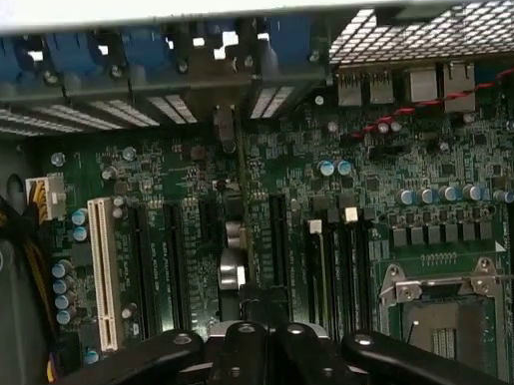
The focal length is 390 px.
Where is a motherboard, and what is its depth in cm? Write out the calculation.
Pixel: (377, 228)
Edge pixels: (50, 227), (508, 227)
Size in the image = 508 − 50 = 458 px
Physical size ≈ 27.4 cm
Depth = focal length × physical size ÷ size in the image = 390 × 27.4 ÷ 458 = 23.3 cm
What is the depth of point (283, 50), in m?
0.114
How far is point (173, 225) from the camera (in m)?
0.225
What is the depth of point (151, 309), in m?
0.230
